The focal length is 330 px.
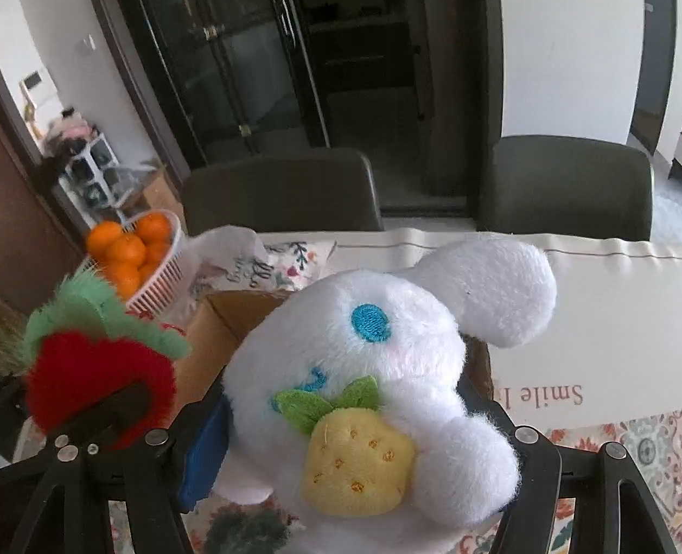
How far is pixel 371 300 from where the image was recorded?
3.33 inches

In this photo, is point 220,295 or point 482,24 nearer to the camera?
point 220,295

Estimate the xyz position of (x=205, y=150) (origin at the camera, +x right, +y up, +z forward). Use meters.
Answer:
(-0.708, 0.663, 1.561)

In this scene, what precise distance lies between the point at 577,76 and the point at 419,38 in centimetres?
65.4

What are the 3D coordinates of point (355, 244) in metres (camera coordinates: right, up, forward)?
(0.022, 0.049, 0.512)

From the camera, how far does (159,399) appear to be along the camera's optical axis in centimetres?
12.3

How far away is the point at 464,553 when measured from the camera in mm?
219

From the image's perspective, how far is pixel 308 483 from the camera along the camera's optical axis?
0.213 feet

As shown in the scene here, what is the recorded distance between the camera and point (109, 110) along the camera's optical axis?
124.7 cm

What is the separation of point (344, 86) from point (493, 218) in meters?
2.829

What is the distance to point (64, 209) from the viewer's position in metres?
1.401

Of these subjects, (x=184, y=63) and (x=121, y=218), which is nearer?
(x=184, y=63)

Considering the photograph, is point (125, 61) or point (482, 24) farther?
point (125, 61)

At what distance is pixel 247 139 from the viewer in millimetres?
1464

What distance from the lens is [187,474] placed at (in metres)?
0.063

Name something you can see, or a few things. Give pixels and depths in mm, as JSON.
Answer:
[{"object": "white plush", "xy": [378, 396], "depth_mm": 71}]

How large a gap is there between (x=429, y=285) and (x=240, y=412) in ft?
0.213

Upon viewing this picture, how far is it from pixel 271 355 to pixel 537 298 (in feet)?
0.257
